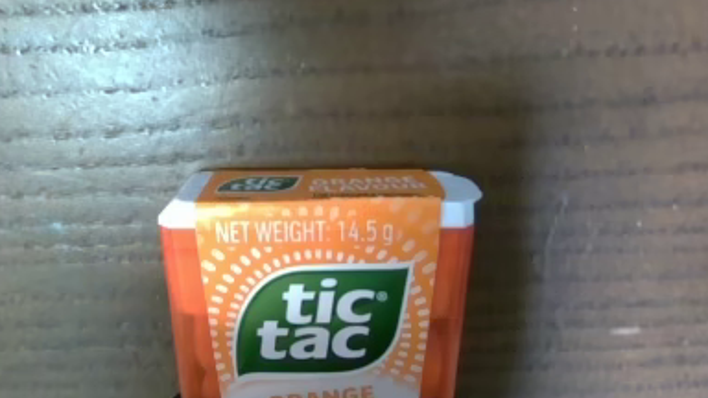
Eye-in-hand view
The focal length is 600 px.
How far does the camera sit from pixel (428, 170) (centimetres)? about 8.4cm
From where the camera sits, does pixel (609, 354) lie nearer than the orange candy box at (319, 323)? Yes or no? no
please estimate depth for pixel (601, 185)
Use centimetres. about 8.8cm
How far away from the viewer does pixel (56, 303) sit (centimetres)? about 8.5cm
